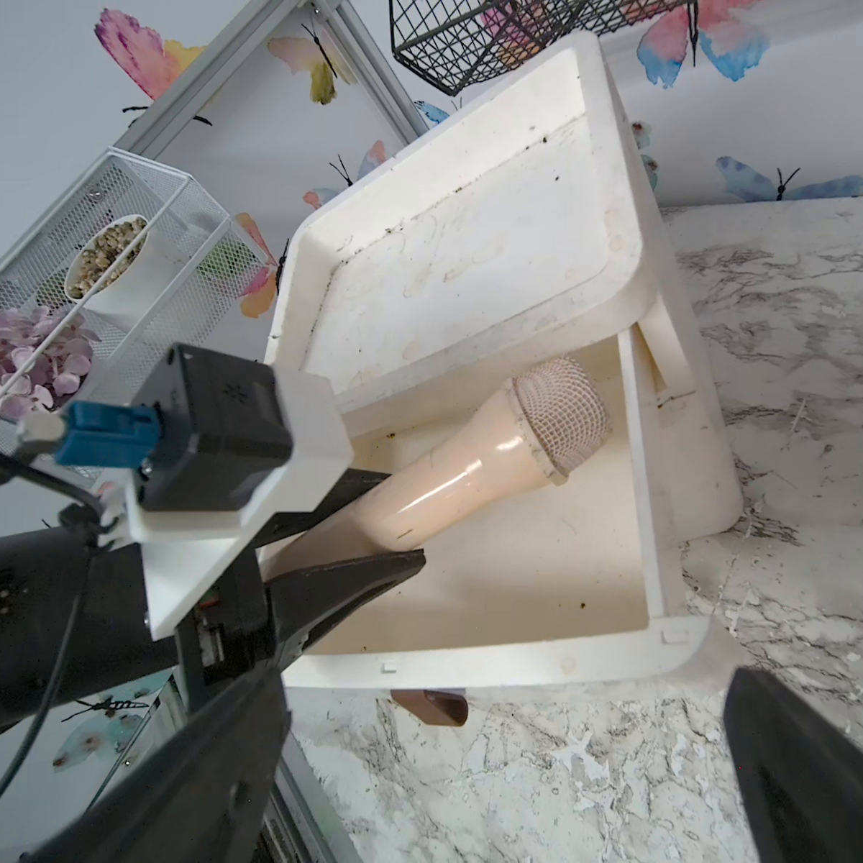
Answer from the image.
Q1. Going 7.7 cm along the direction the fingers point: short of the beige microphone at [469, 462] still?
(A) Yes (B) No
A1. A

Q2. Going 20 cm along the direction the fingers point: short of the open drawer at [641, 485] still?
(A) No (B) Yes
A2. A

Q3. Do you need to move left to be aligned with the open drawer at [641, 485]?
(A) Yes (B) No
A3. B

